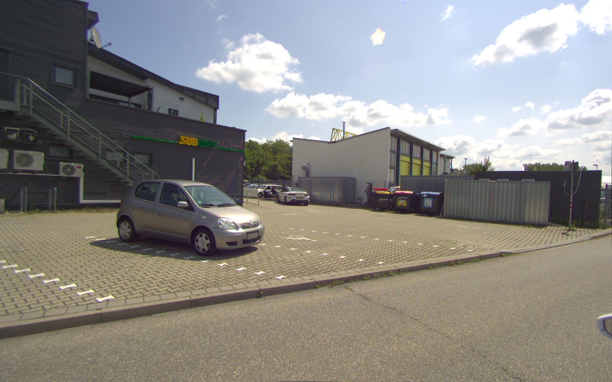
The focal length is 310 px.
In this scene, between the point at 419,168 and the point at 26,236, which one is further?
the point at 419,168

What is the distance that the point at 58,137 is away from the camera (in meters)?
12.9

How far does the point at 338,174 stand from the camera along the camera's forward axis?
29.5 meters

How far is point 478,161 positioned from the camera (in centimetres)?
5066

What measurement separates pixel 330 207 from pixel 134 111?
12534 millimetres

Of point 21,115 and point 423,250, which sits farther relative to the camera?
point 21,115

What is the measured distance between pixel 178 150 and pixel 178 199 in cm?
1029

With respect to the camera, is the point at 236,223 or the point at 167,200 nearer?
the point at 236,223

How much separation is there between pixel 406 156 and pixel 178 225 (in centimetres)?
2725

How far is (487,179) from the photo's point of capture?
17.7 m

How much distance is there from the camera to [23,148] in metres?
12.0

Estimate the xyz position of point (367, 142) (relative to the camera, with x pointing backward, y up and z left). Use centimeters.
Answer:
(-2774, 434, -523)

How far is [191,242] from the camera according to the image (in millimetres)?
6646

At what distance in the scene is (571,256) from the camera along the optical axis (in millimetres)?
8136

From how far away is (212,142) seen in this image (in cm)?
1867

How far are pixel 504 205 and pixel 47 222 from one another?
65.6ft

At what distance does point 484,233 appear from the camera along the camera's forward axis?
38.7 feet

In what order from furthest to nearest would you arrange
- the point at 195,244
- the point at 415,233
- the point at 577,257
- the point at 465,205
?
the point at 465,205
the point at 415,233
the point at 577,257
the point at 195,244

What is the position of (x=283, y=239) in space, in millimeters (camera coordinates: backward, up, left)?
(-8423, -1185, 666)

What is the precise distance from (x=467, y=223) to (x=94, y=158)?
17.1 m

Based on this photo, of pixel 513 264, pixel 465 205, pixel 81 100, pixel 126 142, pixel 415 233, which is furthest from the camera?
pixel 465 205

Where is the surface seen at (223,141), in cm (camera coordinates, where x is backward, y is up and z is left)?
(-1938, 307, 526)

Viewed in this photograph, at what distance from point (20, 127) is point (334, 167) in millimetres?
22370
